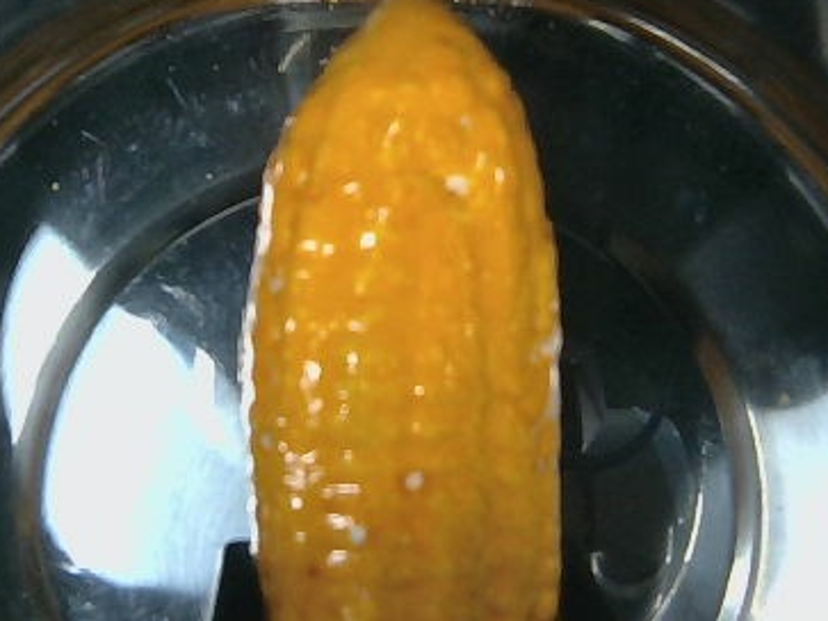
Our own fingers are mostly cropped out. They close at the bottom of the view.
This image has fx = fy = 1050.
> fingertips—the corn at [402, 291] distance?
About 62 millimetres
